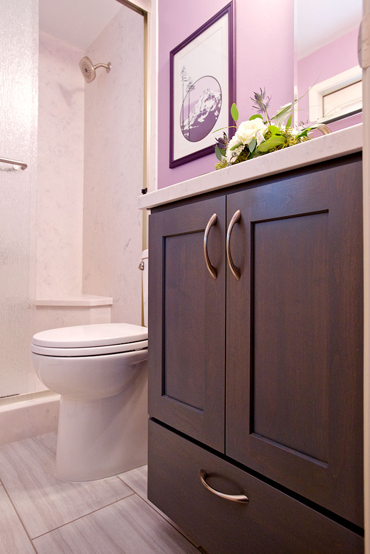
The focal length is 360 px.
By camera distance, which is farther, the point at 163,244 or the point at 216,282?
the point at 163,244

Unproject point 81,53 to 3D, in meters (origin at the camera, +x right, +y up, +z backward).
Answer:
(-0.76, 1.64, -2.63)

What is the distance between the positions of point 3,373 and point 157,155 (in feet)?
4.22

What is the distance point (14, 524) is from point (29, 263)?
3.45 ft

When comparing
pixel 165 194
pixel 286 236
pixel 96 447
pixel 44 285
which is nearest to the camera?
pixel 286 236

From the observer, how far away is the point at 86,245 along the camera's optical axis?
258cm

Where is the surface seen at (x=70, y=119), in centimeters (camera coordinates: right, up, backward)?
(-83, 115, -260)

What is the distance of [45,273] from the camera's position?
248 centimetres

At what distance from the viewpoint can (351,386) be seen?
1.74 ft

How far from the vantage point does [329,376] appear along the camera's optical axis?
56cm

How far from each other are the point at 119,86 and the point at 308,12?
4.52 feet

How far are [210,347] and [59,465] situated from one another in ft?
2.92

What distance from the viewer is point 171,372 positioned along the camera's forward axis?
0.89 meters

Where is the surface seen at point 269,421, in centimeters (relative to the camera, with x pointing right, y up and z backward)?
(15, -26, -65)

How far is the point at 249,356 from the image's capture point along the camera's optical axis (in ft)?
2.23

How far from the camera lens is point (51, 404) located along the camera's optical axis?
1.68m

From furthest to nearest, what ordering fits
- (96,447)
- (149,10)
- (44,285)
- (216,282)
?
1. (44,285)
2. (149,10)
3. (96,447)
4. (216,282)

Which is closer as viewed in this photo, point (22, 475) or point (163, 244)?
point (163, 244)

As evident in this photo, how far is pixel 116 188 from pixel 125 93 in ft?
1.84

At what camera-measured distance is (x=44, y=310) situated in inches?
80.0

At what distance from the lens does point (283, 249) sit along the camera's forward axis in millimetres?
631

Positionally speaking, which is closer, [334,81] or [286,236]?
[286,236]

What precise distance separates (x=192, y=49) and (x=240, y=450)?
1649mm
